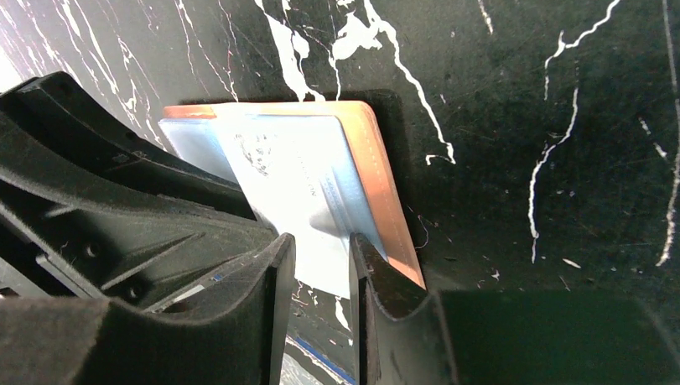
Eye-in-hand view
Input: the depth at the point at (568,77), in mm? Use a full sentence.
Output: From the viewpoint of this photo, the point at (568,77) is 78 mm away.
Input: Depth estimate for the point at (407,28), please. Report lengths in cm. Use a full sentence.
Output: Measured from the camera, the point at (407,28) is 9.5 cm away.
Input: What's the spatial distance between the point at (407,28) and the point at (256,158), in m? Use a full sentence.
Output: The point at (407,28) and the point at (256,158) are 0.087 m apart.
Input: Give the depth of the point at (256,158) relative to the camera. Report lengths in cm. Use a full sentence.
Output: The point at (256,158) is at a depth of 15.7 cm.
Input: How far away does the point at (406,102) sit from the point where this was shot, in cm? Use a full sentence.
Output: The depth of the point at (406,102) is 10.9 cm.
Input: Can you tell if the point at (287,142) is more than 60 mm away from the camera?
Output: yes
